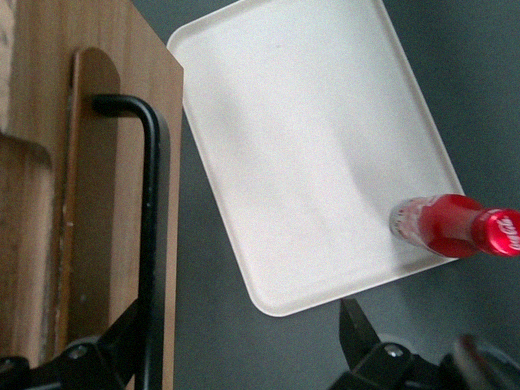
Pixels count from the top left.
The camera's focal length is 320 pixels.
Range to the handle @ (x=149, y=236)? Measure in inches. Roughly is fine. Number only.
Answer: 5
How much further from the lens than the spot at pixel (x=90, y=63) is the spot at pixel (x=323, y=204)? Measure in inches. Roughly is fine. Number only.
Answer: 10
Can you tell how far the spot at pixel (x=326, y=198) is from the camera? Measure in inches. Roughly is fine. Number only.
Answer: 15
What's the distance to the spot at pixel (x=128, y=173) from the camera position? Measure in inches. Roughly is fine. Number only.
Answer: 7
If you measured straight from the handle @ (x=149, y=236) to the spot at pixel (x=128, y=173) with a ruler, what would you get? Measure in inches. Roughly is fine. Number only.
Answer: 2
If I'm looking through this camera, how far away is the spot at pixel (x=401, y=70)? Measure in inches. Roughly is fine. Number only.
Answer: 15
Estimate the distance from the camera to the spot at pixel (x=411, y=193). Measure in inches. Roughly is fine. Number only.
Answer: 14
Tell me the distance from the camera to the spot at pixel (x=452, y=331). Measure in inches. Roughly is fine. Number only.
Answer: 14
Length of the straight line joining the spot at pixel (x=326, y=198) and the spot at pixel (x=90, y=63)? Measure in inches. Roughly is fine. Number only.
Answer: 12
